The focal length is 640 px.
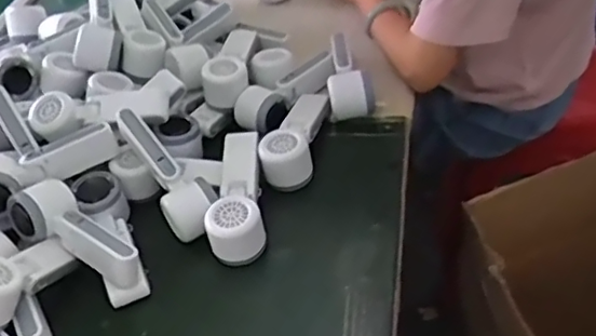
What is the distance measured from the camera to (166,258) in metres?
0.695

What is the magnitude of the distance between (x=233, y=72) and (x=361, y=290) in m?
0.340

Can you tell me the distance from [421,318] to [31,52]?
3.367ft

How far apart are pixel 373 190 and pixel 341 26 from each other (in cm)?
26.1

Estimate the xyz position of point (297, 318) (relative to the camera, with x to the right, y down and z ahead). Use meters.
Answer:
(-0.001, 0.144, 0.609)

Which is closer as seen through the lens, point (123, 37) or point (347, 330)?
point (347, 330)

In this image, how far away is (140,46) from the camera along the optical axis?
2.724 ft

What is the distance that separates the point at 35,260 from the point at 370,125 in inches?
16.40

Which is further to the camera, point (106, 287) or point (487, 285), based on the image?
point (487, 285)

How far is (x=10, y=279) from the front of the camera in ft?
1.921

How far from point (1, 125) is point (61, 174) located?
9.4 cm

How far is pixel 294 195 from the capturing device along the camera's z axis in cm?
73.7

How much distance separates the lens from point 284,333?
1.965 feet

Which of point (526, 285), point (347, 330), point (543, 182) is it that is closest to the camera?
point (347, 330)

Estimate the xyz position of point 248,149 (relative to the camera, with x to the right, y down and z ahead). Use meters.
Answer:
(-0.057, -0.021, 0.736)

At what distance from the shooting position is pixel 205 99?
2.721 feet

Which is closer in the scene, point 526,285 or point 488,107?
point 488,107

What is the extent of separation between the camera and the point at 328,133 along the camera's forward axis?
0.827m

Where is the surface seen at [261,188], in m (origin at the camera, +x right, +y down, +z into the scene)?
(-0.041, 0.023, 0.723)

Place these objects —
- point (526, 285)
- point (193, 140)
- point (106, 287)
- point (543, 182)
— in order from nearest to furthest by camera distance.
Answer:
1. point (106, 287)
2. point (193, 140)
3. point (543, 182)
4. point (526, 285)

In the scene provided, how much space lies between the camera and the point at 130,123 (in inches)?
28.01

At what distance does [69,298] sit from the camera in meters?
0.652

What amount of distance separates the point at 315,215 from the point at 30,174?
0.318 meters
